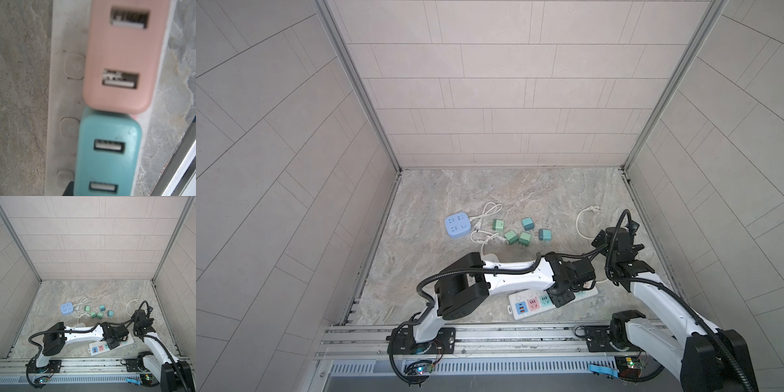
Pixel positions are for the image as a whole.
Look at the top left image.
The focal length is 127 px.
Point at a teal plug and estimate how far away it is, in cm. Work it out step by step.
Pixel: (107, 162)
Opposite edges: (76, 164), (135, 171)
Apparent size = √((135 − 76)² + (171 − 164)²) = 59 px
Real size ≈ 2.5 cm
Depth = focal length × real size ÷ apparent size = 127 × 2.5 ÷ 59 = 5.4 cm
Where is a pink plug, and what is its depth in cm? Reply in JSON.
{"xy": [124, 54], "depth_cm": 4.3}
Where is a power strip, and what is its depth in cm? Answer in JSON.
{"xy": [61, 93], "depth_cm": 9.2}
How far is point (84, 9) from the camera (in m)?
0.080
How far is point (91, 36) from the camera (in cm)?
4.3
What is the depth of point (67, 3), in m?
0.080
